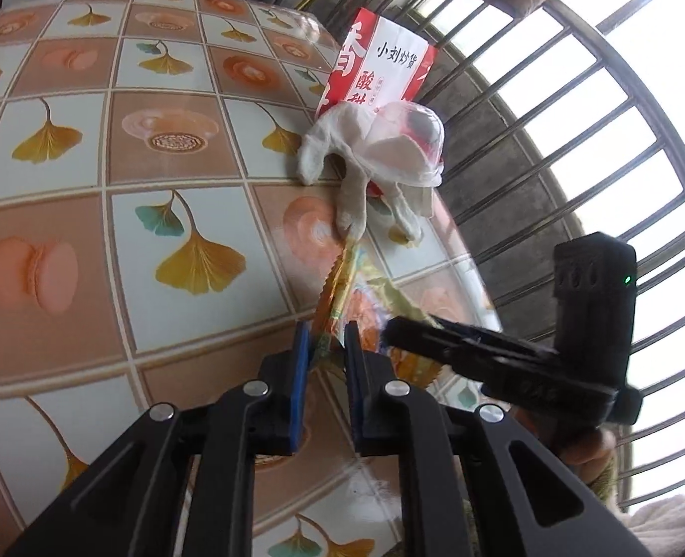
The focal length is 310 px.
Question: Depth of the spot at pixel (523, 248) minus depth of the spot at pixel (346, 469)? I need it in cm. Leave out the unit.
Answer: 73.9

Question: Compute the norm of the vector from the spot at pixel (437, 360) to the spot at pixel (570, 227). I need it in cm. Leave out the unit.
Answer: 92.8

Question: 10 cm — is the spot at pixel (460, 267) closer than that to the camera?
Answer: No.

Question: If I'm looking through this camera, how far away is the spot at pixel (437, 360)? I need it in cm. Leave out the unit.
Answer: 15.4

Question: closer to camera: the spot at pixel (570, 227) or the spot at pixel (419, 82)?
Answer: spot at pixel (419, 82)

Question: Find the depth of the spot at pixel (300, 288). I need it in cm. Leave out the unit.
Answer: 19.1

